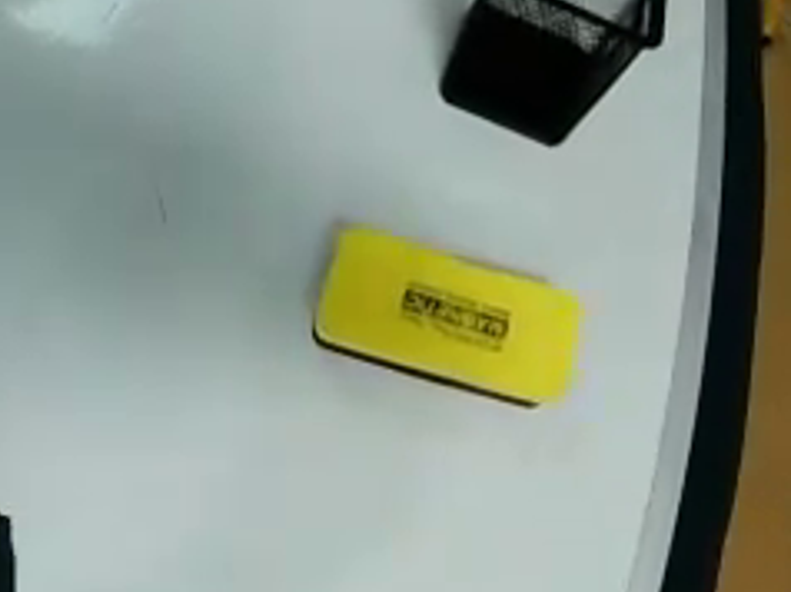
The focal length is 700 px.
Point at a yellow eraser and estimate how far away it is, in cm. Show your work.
Position in the image: (427, 310)
Opposite edges: (325, 280), (574, 355)
Span in the image = sqrt((574 - 325)^2 + (355 - 280)^2) = 260 px
True span ≈ 10.9 cm
Distance = focal length * true span / span in the image = 700 * 10.9 / 260 = 29.3 cm
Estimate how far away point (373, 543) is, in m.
0.266
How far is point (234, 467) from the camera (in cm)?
26.6
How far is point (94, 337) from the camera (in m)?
0.273
